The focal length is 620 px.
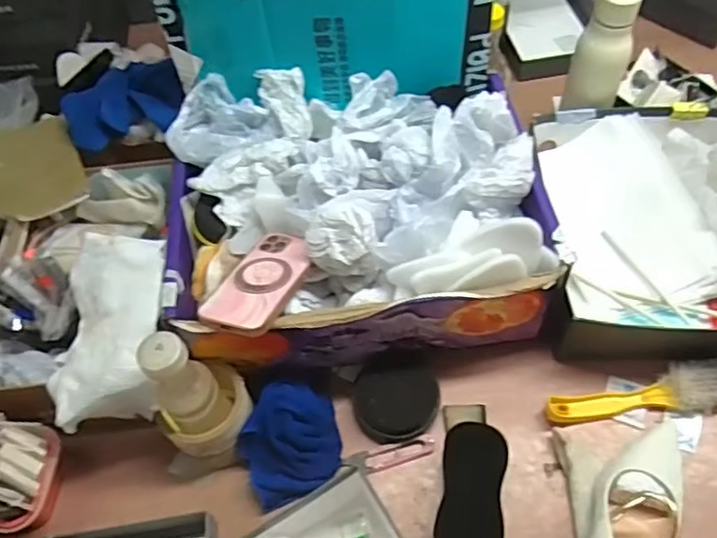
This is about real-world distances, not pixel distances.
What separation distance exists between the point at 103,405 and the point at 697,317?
64.6 centimetres

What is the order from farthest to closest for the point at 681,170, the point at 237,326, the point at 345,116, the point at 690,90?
1. the point at 690,90
2. the point at 681,170
3. the point at 345,116
4. the point at 237,326

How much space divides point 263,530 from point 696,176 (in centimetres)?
63.6

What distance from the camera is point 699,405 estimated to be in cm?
64.4

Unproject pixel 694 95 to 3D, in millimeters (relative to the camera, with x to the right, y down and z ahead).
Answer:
(465, -241, 856)

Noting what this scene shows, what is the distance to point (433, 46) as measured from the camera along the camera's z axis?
27.57 inches

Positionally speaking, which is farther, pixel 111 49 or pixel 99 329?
pixel 111 49

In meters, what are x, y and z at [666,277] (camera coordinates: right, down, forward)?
(0.363, 0.010, 0.733)

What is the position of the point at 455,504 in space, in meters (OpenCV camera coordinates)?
(0.096, 0.231, 0.618)

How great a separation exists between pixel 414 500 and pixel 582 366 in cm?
23.7

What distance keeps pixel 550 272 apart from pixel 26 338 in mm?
552

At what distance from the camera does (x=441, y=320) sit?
2.123 ft

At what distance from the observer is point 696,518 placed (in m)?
0.603

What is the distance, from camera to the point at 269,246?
68.4 centimetres

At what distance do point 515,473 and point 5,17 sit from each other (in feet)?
2.866

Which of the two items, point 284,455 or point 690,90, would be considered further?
point 690,90

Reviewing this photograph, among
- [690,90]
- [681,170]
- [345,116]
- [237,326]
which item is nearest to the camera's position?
[237,326]

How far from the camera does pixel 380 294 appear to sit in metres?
0.644

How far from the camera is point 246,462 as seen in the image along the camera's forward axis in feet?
2.140

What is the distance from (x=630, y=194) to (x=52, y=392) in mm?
684

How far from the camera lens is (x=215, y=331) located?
23.68 inches

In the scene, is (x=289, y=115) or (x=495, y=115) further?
(x=289, y=115)

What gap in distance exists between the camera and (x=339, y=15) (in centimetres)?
66.8
